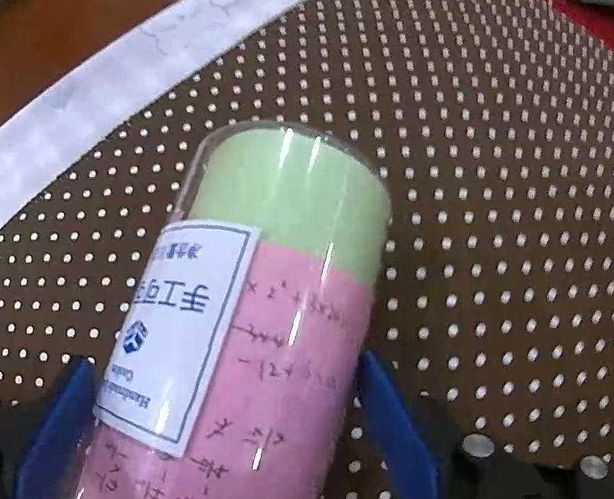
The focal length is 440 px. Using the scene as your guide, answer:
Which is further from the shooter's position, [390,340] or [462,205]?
[462,205]

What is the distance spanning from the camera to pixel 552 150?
198mm

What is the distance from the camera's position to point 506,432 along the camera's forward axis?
0.146 meters

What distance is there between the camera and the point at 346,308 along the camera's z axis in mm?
111

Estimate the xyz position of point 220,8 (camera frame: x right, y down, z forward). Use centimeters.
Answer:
(-5.1, -16.0, 25.5)

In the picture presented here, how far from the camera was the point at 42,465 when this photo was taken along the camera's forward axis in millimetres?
68

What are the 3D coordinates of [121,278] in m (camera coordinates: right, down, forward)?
(-0.079, 0.013, 0.177)

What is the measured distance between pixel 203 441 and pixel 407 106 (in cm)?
18.3

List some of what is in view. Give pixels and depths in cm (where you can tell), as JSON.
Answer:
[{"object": "clear cup", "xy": [228, 380]}, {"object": "dotted brown tablecloth", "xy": [541, 194], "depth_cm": 18.7}]

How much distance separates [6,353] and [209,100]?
164 millimetres

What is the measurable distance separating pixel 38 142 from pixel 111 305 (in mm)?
121

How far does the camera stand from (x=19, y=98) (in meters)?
0.237

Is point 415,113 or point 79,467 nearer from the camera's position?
point 79,467

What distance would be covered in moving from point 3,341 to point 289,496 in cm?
15.4

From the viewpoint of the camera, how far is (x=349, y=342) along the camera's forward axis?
11.1 cm

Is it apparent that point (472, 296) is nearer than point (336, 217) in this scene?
No

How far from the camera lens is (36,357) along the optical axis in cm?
16.2

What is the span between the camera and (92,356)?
162 mm
